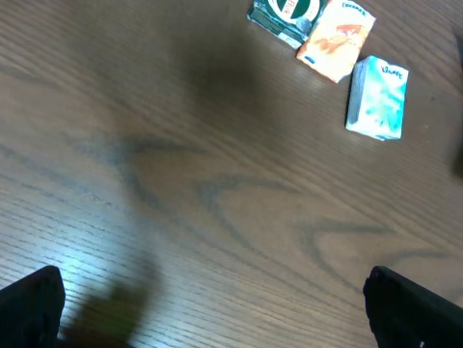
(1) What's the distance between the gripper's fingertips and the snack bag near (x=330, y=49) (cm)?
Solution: roughly 28.2 cm
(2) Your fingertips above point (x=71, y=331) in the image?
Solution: yes
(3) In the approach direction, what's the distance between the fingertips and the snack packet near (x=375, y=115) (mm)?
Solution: roughly 231 mm
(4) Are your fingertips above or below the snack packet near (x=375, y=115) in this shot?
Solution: below
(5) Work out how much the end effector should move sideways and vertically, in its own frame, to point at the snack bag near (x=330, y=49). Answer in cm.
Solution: 11.5 cm to the right and 4.8 cm up
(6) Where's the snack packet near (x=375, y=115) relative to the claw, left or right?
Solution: right
